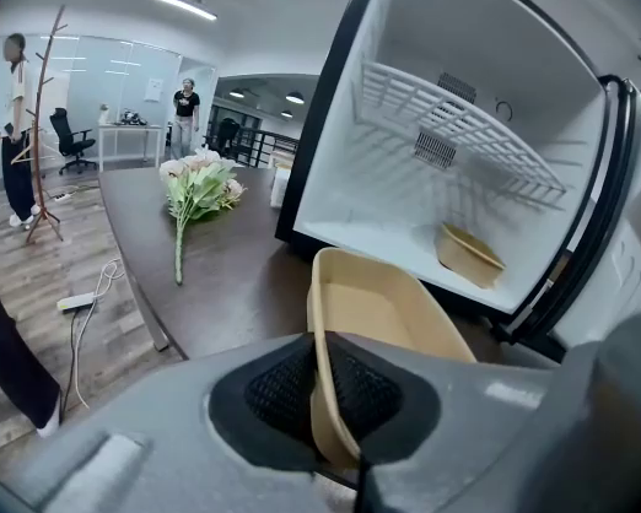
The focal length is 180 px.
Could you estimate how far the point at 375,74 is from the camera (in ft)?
0.520

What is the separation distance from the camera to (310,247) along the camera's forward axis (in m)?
0.234

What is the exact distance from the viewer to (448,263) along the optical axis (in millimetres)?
252

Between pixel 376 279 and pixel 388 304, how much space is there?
0.100 feet

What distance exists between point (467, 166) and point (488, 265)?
0.241 metres

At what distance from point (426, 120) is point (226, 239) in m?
0.373

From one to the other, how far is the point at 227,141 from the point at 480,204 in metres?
4.375

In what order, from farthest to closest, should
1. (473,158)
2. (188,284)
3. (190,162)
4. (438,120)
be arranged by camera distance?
1. (473,158)
2. (190,162)
3. (438,120)
4. (188,284)

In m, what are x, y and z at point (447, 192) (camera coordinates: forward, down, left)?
(0.347, -0.139, -0.282)

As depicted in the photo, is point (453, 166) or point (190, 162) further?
point (453, 166)

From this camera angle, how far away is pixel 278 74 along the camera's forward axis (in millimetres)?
2454

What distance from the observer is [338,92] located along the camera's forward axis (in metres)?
0.146

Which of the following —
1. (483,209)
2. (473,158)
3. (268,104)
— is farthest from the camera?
(268,104)

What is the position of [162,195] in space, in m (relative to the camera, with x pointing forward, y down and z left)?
(0.283, -0.112, 0.307)

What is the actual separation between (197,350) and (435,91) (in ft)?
1.124

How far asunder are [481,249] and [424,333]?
0.295 meters

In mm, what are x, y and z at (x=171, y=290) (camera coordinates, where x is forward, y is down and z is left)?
(147, 34, 141)

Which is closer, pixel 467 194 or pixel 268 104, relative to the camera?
pixel 467 194

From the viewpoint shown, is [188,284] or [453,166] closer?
[188,284]

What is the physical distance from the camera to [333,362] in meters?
0.101

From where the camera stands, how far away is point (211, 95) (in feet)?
9.535

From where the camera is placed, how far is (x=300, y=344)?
100mm

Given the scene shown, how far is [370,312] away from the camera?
0.571 feet
